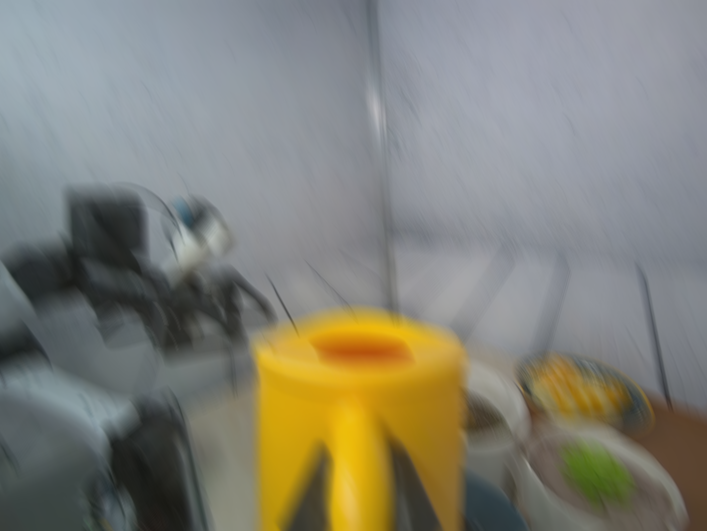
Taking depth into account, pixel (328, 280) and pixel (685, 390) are 0.854 metres apart.
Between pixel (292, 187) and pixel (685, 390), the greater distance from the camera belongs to pixel (292, 187).
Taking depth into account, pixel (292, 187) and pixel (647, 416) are 0.987 metres apart.
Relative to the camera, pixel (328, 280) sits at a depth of 1.012 metres.
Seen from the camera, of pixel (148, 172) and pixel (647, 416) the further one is pixel (148, 172).
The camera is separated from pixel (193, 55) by 0.798 metres.
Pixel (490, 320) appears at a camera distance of 0.760 metres.
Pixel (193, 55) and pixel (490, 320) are 0.991 metres apart.
